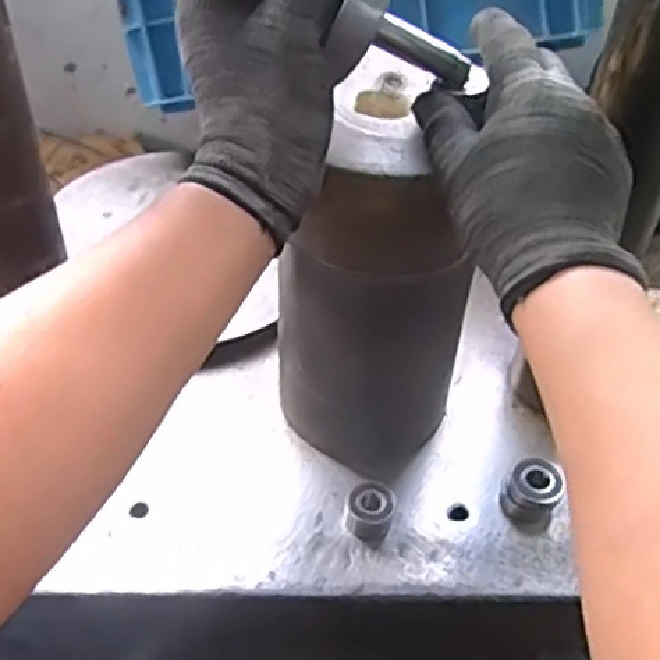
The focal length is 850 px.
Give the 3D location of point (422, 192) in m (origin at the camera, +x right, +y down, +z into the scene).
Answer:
(0.051, -0.074, 0.466)

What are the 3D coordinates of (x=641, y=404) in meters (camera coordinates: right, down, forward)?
(0.118, 0.028, 0.320)

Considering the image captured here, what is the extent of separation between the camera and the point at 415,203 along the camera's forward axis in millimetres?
469

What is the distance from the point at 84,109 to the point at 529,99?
34.94 inches

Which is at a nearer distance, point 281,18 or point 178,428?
point 281,18

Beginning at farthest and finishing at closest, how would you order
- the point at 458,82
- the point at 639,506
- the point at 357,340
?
the point at 357,340
the point at 458,82
the point at 639,506

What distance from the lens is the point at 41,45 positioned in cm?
111.1

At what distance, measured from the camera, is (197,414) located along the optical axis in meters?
0.65

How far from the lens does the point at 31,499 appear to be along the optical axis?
314mm

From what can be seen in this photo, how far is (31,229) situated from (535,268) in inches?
13.27

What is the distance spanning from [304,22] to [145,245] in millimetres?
129

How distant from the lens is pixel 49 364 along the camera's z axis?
12.54 inches

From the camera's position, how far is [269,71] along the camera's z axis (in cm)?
39.6

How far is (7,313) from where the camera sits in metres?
0.35

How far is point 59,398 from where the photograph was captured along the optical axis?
1.052 ft

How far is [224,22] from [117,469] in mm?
215

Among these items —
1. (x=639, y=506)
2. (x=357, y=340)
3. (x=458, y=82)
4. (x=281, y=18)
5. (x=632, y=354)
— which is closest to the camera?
(x=639, y=506)

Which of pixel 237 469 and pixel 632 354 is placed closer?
pixel 632 354

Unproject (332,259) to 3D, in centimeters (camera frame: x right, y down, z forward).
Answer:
(0.1, -4.1, 50.7)

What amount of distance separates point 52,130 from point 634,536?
105.4cm

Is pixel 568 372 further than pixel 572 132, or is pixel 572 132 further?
pixel 572 132

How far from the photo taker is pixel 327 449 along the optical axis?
2.090 ft

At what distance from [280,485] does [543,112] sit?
1.088 ft
